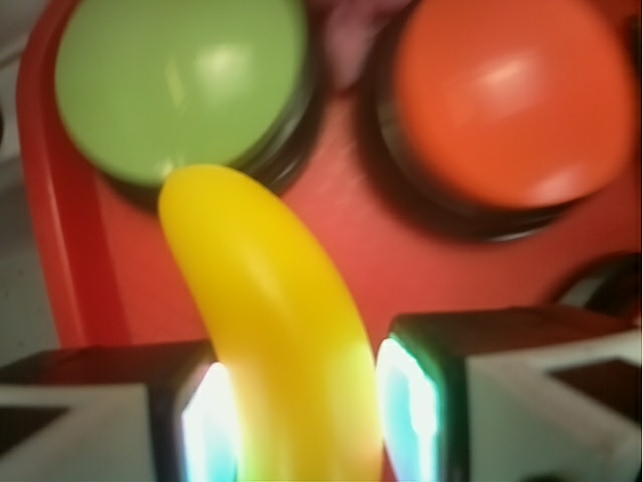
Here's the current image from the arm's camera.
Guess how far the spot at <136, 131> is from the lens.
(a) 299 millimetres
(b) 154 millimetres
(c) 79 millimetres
c
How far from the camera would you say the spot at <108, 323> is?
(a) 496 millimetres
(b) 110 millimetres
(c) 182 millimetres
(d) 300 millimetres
b
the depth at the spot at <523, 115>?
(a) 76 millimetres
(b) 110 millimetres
a
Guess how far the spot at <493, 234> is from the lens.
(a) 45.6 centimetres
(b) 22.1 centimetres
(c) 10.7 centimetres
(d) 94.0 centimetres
c
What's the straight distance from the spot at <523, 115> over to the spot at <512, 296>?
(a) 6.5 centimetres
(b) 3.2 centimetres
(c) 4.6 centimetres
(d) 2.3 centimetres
a
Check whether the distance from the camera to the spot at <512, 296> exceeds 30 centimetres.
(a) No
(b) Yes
a
